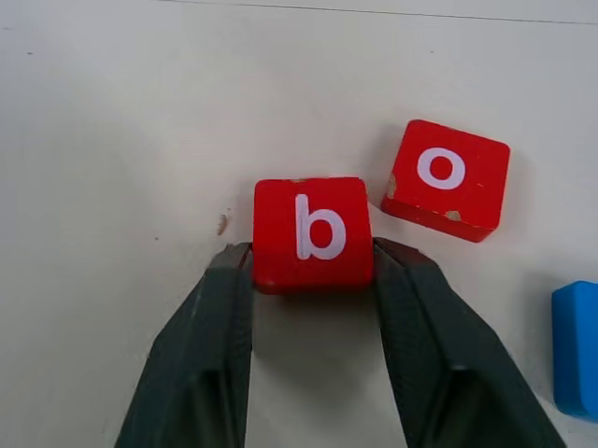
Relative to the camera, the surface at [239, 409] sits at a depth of 7cm.
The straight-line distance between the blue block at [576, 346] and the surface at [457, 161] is 6cm.
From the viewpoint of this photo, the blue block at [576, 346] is 9cm away.
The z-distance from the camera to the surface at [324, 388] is 9cm.
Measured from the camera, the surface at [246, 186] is 12cm away.
